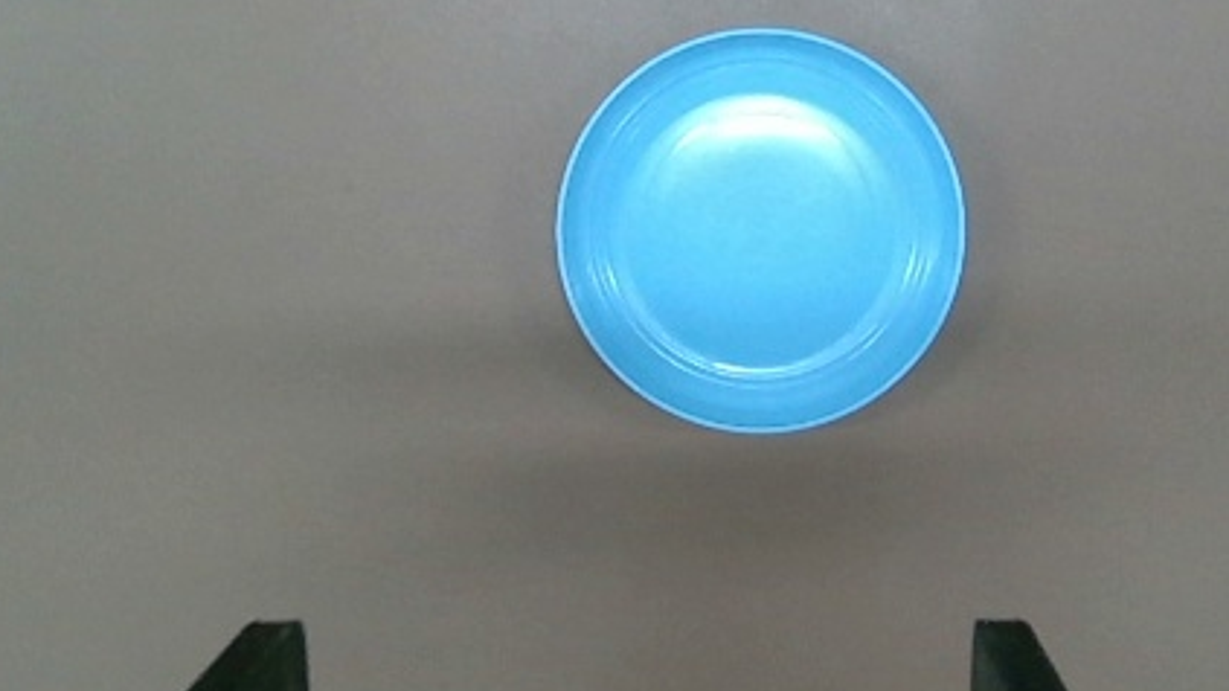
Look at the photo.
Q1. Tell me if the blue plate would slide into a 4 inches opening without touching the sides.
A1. no

